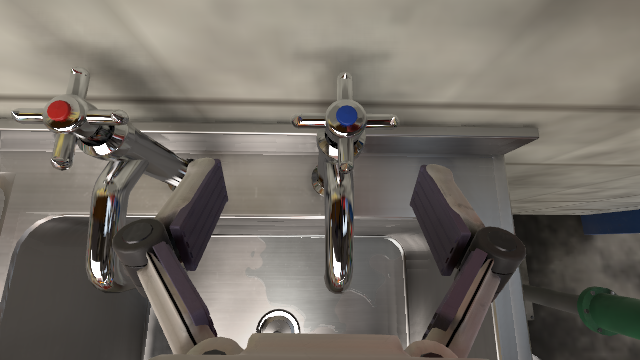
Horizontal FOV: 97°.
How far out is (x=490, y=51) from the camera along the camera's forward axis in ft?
0.649

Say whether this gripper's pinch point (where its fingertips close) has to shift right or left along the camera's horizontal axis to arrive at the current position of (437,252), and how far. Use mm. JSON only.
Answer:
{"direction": "right", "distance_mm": 47}

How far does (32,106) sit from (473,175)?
500mm

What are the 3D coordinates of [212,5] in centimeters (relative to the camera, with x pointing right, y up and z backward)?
(-6.1, 9.9, -16.1)

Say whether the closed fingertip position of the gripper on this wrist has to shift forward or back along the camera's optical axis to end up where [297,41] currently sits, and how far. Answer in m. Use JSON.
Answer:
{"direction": "forward", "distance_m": 0.053}

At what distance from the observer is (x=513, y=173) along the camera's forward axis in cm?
53.8

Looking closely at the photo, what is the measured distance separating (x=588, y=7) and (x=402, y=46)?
0.334ft

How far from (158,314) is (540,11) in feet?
0.769

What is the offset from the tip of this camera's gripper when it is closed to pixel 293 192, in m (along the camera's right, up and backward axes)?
(-0.034, -0.014, -0.221)

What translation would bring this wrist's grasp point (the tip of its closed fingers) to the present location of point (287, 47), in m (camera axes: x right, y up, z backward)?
(-0.023, 0.093, -0.059)

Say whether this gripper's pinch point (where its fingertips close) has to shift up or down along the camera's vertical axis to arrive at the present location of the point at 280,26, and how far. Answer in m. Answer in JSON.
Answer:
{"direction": "up", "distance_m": 0.098}

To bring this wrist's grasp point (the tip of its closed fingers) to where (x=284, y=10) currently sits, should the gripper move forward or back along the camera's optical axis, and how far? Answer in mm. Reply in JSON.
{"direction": "forward", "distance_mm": 28}

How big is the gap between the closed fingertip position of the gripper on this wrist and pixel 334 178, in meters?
0.086

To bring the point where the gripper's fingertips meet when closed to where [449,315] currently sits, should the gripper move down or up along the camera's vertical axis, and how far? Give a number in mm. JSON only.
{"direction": "down", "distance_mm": 33}

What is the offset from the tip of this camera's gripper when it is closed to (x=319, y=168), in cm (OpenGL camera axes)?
(-0.1, 1.4, -14.8)

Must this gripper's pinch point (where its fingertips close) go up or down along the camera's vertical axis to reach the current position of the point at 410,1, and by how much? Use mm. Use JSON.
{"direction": "up", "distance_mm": 101}

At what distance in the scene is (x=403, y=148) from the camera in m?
0.352

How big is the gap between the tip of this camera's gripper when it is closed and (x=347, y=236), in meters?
0.089

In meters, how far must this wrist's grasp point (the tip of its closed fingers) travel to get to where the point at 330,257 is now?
0.094

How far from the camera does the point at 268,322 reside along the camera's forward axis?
578mm
